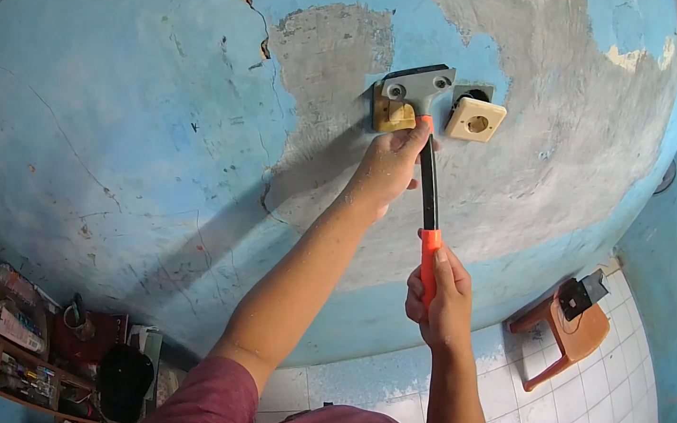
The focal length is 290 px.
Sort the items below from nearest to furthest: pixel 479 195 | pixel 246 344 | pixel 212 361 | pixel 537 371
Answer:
pixel 212 361 < pixel 246 344 < pixel 479 195 < pixel 537 371

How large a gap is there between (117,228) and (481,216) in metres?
0.79

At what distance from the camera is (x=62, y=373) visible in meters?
0.45

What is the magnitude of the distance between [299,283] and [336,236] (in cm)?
6.6

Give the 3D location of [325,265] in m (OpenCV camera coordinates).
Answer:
(-0.015, 0.061, 0.327)

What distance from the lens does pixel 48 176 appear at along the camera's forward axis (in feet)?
1.07

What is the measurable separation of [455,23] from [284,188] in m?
0.36

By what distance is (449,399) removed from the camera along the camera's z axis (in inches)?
12.35

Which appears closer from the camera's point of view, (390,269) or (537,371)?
(390,269)

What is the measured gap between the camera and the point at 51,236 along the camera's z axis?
429mm

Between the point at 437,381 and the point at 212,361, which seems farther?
the point at 437,381

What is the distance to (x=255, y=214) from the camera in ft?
1.65

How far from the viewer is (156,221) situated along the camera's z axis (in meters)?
0.47

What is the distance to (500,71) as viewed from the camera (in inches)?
14.07

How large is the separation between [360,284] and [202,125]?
1.901 ft

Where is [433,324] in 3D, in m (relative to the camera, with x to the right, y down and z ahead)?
(0.116, 0.131, 0.317)

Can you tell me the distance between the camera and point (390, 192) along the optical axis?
0.31 meters

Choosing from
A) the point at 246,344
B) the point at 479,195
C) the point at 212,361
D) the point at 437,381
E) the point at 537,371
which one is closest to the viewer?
the point at 212,361

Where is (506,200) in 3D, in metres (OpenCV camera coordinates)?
(0.388, -0.030, 0.595)

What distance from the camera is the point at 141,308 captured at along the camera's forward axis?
0.70 m

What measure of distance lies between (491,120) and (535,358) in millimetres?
1813

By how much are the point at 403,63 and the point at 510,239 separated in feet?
2.11

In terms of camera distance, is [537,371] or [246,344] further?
[537,371]
